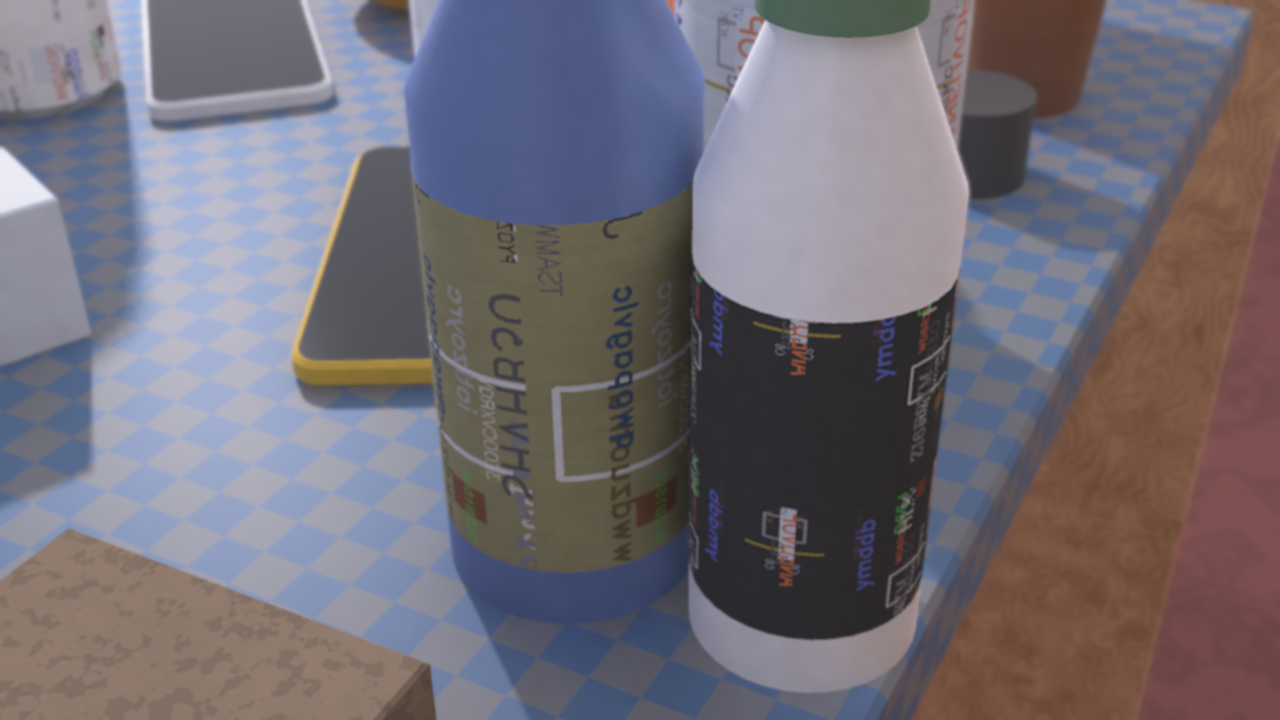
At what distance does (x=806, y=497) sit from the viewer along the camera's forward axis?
28.0cm

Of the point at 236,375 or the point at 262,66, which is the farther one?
the point at 262,66

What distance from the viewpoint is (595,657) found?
31.7cm

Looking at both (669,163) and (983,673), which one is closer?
(669,163)

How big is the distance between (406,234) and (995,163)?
19.6 cm

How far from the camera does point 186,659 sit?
0.250 m

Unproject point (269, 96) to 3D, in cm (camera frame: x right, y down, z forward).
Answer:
(-14.2, -10.1, 56.3)

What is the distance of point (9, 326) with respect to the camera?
1.351 feet

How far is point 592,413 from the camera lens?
0.970 feet

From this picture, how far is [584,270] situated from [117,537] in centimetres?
14.9

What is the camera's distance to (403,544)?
34.9 centimetres

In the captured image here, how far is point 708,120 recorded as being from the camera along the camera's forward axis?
1.220 feet

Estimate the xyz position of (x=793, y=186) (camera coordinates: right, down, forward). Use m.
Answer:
(0.026, -0.029, 0.250)

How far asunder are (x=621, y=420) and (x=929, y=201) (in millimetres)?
81

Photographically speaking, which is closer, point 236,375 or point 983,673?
point 236,375

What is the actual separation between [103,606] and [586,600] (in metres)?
0.104

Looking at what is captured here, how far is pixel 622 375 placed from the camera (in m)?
0.293

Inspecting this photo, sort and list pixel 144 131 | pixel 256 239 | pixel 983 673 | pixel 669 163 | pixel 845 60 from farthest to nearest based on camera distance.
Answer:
pixel 983 673 > pixel 144 131 > pixel 256 239 > pixel 669 163 > pixel 845 60

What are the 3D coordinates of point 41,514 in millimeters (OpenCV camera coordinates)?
(-147, 38, 360)

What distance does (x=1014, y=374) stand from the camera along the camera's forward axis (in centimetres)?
40.8

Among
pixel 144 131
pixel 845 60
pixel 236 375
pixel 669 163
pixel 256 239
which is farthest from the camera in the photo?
pixel 144 131

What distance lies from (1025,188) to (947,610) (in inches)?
8.18

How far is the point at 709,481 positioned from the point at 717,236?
0.182 feet
